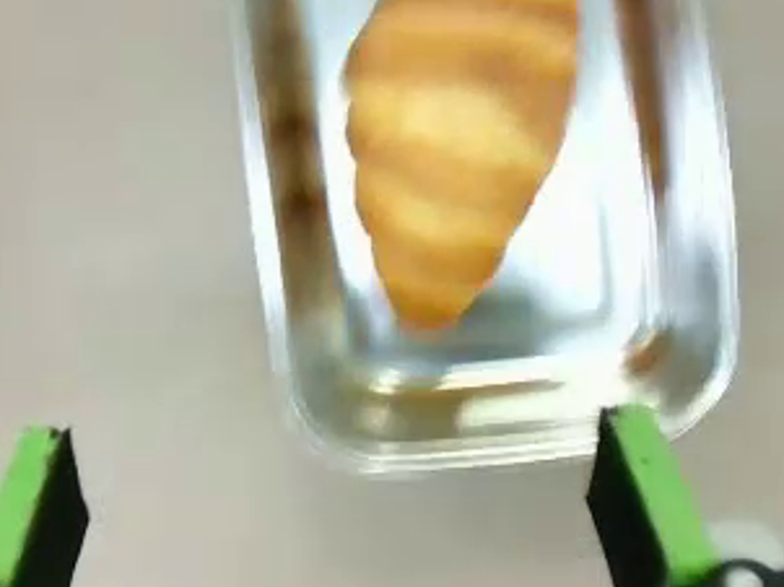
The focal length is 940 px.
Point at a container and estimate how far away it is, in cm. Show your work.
Location: (676, 294)
Endpoints: (241, 154), (724, 100)
Span in the image = √((724 - 241)² + (154 - 100)²) = 486 px
Actual span ≈ 13.1 cm
Depth = focal length × actual span / span in the image = 940 × 13.1 / 486 = 25.3 cm
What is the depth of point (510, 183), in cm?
25.4
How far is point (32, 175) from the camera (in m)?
0.32
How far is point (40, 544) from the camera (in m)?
0.12
